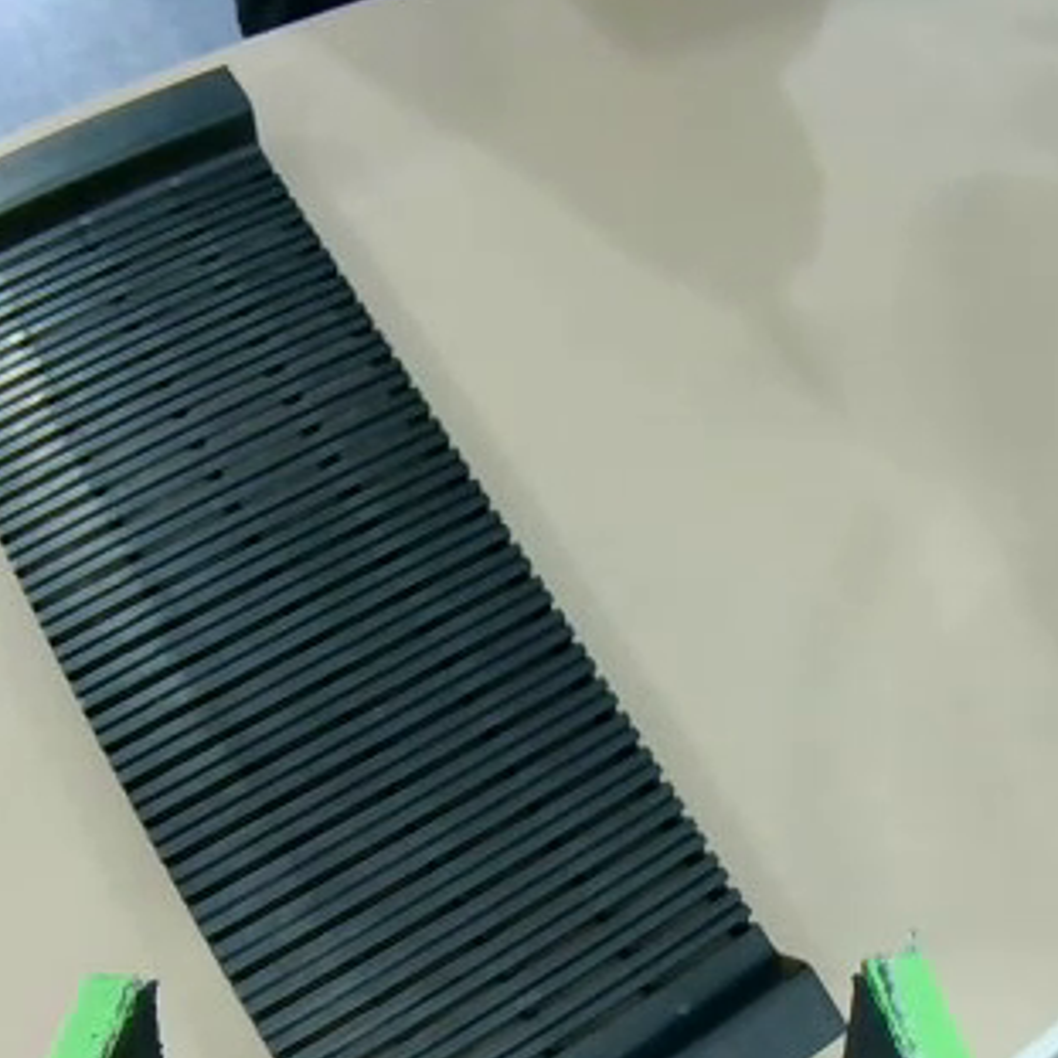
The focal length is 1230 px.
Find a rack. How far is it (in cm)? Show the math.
Location: (311, 699)
Edges: (124, 785), (515, 544)
Size in pixels = √((515 - 124)² + (785 - 544)²) = 459 px
Real size ≈ 17.6 cm
Distance from the camera = focal length × real size / size in pixels = 1230 × 17.6 / 459 = 47.2 cm
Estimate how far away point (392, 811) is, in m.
0.443
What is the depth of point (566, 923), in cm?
44.0
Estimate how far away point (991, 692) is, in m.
0.522
